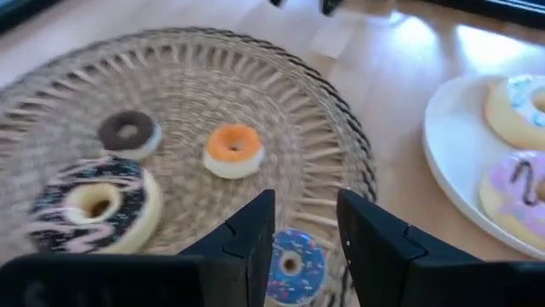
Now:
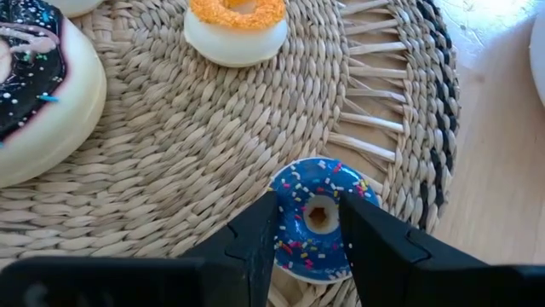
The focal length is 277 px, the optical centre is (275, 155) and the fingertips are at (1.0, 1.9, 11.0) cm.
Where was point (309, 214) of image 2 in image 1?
[284, 264]
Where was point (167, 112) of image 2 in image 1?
[196, 210]
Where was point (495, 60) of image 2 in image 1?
[400, 151]
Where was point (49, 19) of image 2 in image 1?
[136, 170]
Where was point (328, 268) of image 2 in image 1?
[296, 296]
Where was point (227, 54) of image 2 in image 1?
[229, 173]
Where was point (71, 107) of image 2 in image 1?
[148, 216]
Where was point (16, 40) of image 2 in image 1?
[122, 184]
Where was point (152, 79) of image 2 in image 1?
[186, 191]
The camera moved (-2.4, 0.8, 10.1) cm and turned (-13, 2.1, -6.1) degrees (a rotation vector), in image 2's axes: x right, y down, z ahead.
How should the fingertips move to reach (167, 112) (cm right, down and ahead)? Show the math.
Match in image 1: (196, 210)
Lens distortion: small
With the camera's turn undone = (196, 210) rotated by (13, -2.1, 6.1) degrees = (184, 138)
Disparity in y = 138 - 112 = 26 px
Pixels from centre = 138 - 155 = -17 px
Depth = (focal length * move down - pixels from centre * move ahead) / disparity = (277 * 0.8 - (-17) * 10.1) / 26 = (221.6 - (-171.7)) / 26 = 393.3 / 26 = 15.1 cm
Right of the camera = (x - centre x) * depth / focal length = (167 - 275) * 15.1 / 277 = -5.9 cm
Down from the camera = (y - centre y) * depth / focal length = (112 - 155) * 15.1 / 277 = -2.3 cm
Offset = (right, down, depth) - fingertips = (-5.9, -2.3, 15.1) - (1.0, 1.9, 11.0) = (-6.9, -4.2, 4.1) cm
Is that point where the fingertips would close? no
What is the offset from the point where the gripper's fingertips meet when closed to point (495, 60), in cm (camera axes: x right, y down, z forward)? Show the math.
Match in image 1: (400, 151)
Lens distortion: small
With the camera's turn undone = (400, 151) rotated by (13, -2.1, 6.1) degrees = (394, 101)
Disparity in x = 394 - 495 = -101 px
Pixels from centre = 394 - 275 = 119 px
Depth = (focal length * move right - pixels from centre * move ahead) / disparity = (277 * (-2.4) - 119 * 10.1) / (-101) = (-664.8 - 1201.9) / (-101) = -1866.7 / (-101) = 18.5 cm
Right of the camera ≈ 15.0 cm
Down from the camera ≈ -6.4 cm
Offset = (right, down, depth) - fingertips = (15.0, -6.4, 18.5) - (1.0, 1.9, 11.0) = (14.0, -8.3, 7.5) cm
Is that point where the fingertips would close? no
